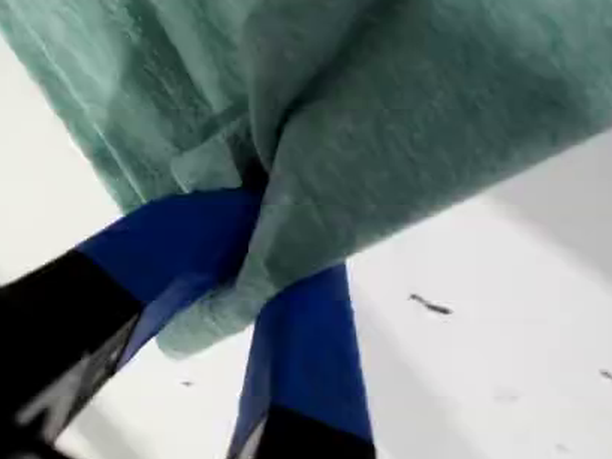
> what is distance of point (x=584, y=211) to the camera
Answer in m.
Roughly 0.172 meters.
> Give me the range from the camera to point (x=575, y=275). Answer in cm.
18.3 centimeters from the camera.
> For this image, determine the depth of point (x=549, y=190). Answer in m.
Looks like 0.172 meters.
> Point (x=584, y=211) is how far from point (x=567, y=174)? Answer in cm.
I'd say 1.1 centimeters.
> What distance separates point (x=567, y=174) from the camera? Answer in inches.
I'd say 6.6 inches.
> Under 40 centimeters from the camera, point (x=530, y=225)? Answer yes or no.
Yes.
